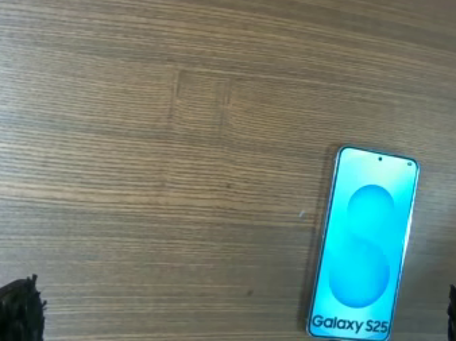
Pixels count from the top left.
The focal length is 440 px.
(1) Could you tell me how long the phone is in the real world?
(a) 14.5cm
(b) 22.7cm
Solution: a
